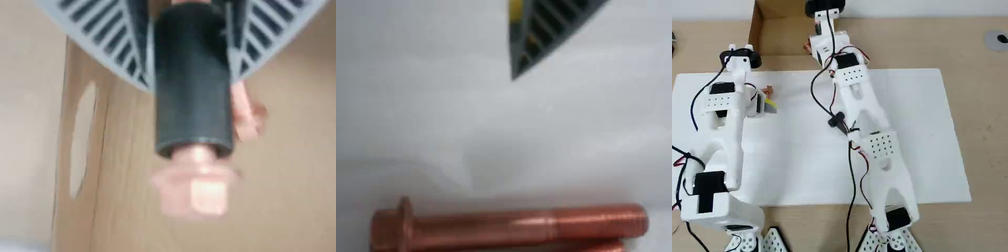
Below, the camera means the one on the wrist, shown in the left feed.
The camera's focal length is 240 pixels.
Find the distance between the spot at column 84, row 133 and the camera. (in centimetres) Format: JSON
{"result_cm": 24.3}
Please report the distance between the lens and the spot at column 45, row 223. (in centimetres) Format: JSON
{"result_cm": 20.9}
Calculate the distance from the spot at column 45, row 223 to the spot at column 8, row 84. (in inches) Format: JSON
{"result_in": 6.2}
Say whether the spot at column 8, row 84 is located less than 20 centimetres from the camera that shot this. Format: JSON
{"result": false}
